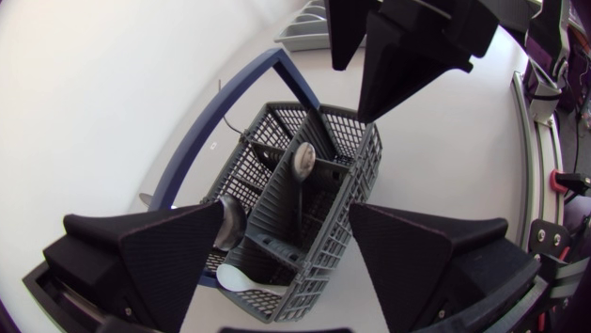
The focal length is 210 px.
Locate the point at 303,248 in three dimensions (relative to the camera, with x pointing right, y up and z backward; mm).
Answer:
(10, -105, -258)

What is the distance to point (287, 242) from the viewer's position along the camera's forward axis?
10.08 inches

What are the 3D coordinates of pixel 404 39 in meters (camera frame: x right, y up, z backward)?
(0.045, 0.050, -0.067)

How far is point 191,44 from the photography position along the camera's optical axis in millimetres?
592

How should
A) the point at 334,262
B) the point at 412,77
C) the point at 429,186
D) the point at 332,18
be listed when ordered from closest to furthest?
the point at 412,77, the point at 332,18, the point at 334,262, the point at 429,186

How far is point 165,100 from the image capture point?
589mm

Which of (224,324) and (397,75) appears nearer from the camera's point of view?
(397,75)

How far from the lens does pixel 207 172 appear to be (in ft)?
1.48

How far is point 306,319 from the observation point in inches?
9.13

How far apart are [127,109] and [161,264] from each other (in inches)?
26.55

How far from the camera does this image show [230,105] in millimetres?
144

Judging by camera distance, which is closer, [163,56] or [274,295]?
[274,295]

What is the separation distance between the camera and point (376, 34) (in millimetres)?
80

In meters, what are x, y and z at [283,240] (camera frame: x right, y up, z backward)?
(-0.014, -0.092, -0.253)

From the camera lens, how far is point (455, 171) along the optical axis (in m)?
0.24

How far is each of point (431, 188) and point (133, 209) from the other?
0.77 metres

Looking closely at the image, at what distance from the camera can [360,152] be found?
0.19 metres

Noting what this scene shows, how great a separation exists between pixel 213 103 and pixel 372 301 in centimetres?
27.3

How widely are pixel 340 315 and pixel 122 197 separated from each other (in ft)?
2.31

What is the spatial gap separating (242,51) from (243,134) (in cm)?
62.7

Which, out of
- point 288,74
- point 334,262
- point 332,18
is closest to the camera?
point 332,18

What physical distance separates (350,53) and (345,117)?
74 millimetres

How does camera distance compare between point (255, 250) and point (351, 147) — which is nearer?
point (255, 250)
